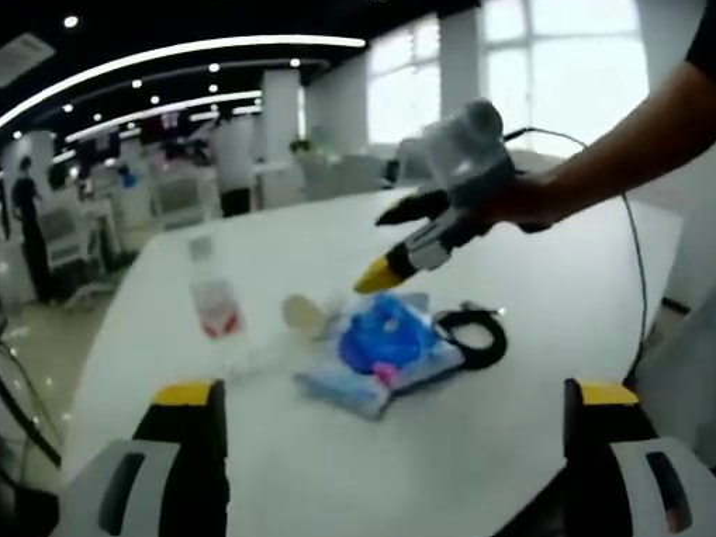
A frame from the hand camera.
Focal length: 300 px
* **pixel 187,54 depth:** 350 centimetres
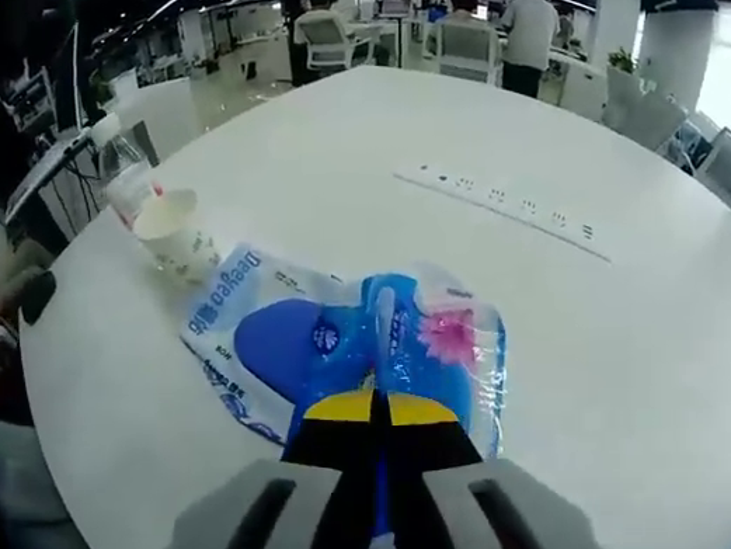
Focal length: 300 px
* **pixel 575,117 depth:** 55 centimetres
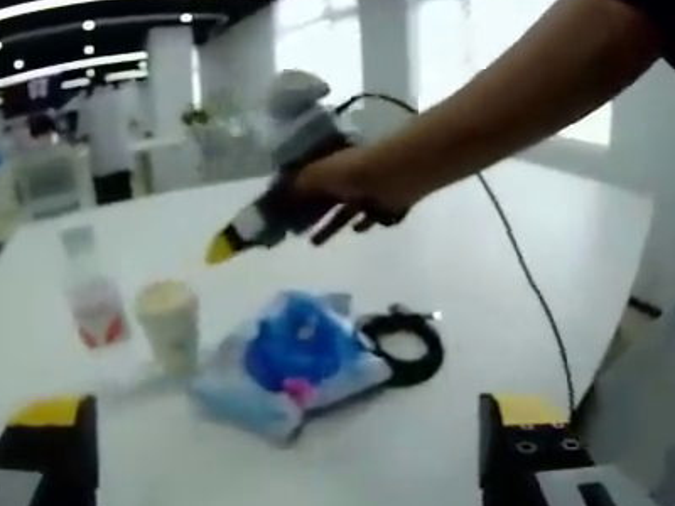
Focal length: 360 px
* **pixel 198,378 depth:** 33 centimetres
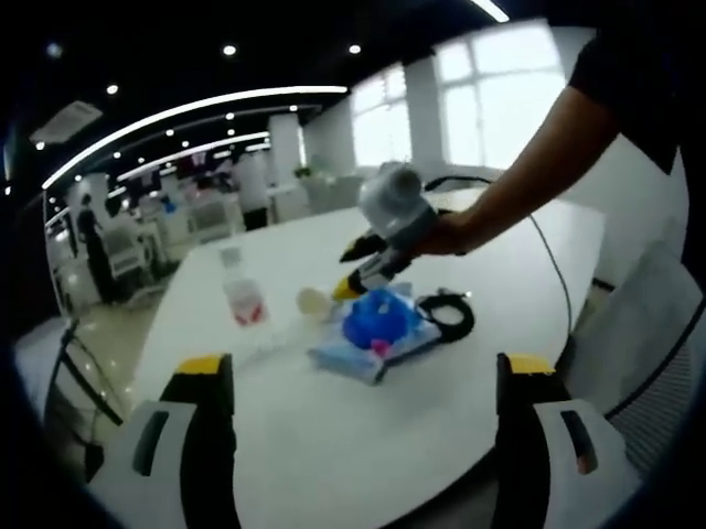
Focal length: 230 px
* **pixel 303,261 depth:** 66 centimetres
